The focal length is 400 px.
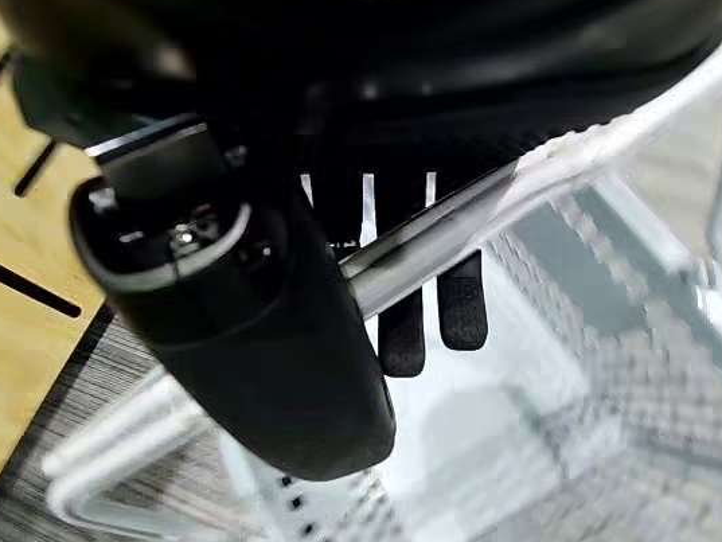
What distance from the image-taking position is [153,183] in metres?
0.05

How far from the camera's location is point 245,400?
0.07 meters

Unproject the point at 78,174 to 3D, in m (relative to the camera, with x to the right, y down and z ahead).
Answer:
(-0.383, -0.130, 0.567)

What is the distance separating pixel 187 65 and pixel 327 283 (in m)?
0.03

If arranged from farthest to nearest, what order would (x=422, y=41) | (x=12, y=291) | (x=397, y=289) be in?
(x=12, y=291) → (x=397, y=289) → (x=422, y=41)

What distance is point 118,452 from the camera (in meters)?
0.12

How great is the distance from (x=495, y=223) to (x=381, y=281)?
3.4 centimetres

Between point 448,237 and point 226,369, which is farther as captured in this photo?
point 448,237

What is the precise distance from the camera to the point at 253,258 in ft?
0.17

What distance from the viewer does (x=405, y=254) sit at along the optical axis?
3.71 inches

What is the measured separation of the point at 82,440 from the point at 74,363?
613 mm

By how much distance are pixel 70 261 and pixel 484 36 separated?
674 mm

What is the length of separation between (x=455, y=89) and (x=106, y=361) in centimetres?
71.8

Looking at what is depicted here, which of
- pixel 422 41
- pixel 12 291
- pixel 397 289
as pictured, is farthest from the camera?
pixel 12 291

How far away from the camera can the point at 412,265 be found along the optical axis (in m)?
0.09

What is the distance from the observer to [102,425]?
4.89 inches

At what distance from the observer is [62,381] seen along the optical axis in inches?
24.11

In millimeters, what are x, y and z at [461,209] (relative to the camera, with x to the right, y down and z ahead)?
(24, -15, 98)

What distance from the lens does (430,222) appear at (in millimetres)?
97

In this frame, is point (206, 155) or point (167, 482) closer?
point (206, 155)

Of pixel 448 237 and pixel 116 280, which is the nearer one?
pixel 116 280

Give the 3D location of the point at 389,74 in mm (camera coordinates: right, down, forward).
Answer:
(3, -24, 52)

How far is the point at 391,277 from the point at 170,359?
5.0cm
